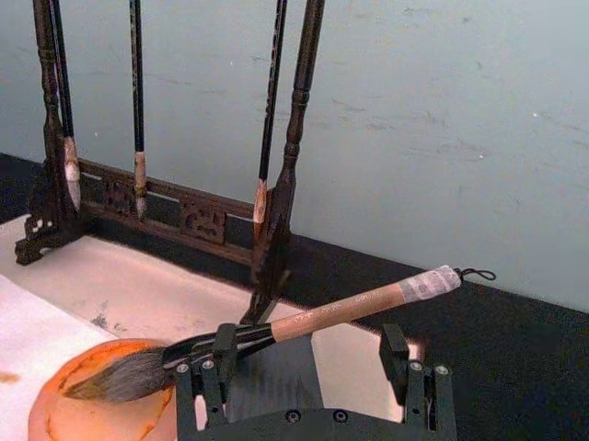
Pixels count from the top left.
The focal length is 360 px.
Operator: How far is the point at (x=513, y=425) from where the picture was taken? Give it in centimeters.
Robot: 28 centimeters
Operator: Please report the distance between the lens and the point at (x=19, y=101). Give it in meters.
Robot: 0.60 meters
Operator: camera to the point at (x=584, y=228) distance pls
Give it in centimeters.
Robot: 39 centimeters
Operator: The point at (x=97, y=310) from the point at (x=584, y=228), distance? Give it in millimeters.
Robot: 507 millimeters
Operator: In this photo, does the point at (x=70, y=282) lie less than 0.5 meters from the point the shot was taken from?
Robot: Yes
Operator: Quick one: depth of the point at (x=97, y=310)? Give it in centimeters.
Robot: 33 centimeters
